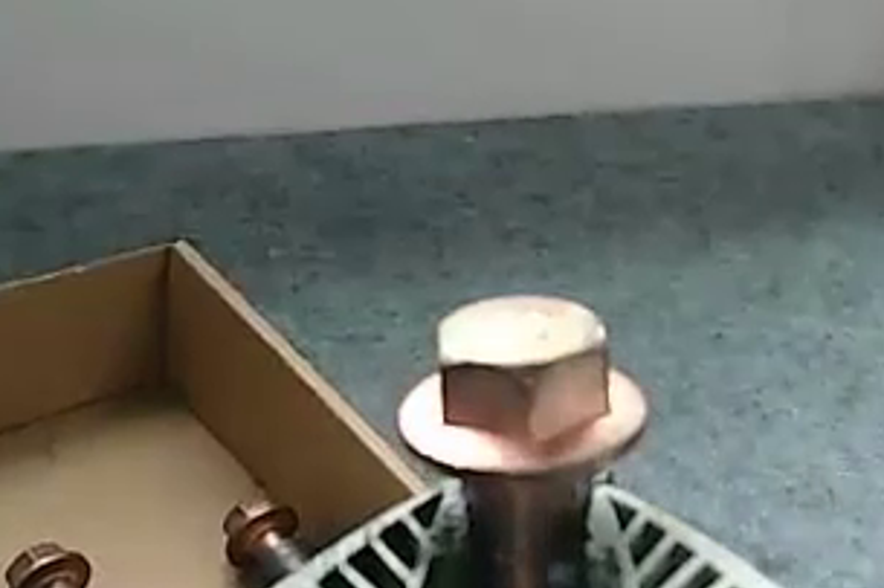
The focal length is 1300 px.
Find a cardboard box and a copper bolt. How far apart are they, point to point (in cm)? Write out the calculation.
Cardboard box: pixel (97, 404), depth ≈ 38.0 cm
Copper bolt: pixel (265, 554), depth ≈ 33.3 cm
Offset in the image plane ≈ 6.9 cm
Depth offset = 38.0 - 33.3 = 4.7 cm
Total distance = √(offset in the image plane² + depth offset²) = √(6.9² + 4.7²) = 8.3 cm
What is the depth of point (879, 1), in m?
0.629
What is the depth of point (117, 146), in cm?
49.6
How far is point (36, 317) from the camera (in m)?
0.351
